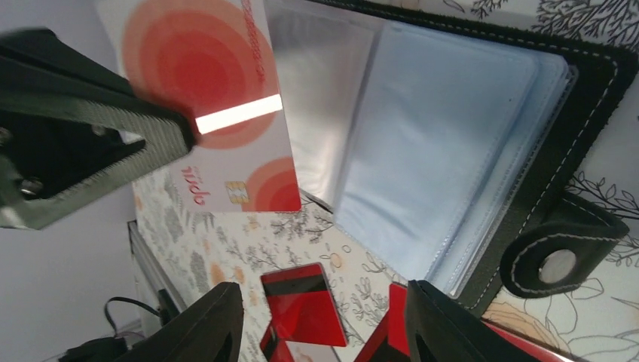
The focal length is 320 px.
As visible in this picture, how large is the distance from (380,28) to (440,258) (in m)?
0.098

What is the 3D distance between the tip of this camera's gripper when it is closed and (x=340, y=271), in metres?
0.100

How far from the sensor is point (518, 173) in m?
0.105

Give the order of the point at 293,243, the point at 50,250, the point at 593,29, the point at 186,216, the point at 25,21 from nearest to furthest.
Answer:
the point at 593,29, the point at 293,243, the point at 186,216, the point at 25,21, the point at 50,250

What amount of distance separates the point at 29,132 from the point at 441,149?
15.4 cm

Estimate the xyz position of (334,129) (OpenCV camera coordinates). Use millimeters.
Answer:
(7, -27, 160)

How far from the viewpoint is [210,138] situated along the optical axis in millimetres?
122

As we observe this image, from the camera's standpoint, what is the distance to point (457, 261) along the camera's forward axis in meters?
0.126

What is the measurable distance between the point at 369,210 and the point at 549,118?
0.076 meters

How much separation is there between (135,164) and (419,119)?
10.9 cm

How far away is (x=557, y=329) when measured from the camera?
111 millimetres

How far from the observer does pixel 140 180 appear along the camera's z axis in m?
0.536

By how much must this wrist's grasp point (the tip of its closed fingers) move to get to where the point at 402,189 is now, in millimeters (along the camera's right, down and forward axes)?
(32, -32, 38)

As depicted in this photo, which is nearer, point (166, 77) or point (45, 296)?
point (166, 77)

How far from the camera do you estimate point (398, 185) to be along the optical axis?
13.4 cm

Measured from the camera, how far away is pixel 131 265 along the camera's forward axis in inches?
28.32

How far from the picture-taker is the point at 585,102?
9.1 centimetres

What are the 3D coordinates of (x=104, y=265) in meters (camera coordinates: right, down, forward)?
(-0.457, 0.171, 0.676)

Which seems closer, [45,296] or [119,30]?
[119,30]

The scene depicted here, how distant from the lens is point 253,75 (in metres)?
0.106

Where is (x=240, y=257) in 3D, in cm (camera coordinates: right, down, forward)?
(-7.4, 6.8, 29.7)

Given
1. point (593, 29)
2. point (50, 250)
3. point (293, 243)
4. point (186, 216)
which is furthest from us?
point (50, 250)

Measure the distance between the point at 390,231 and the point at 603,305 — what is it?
0.239 feet

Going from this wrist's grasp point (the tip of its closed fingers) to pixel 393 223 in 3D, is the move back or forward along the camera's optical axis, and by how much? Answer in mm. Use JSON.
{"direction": "forward", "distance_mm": 43}

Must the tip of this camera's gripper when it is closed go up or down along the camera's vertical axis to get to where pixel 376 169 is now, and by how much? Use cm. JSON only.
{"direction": "up", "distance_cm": 4.0}

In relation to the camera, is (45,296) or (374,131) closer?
(374,131)

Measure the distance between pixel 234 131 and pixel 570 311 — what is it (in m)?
0.132
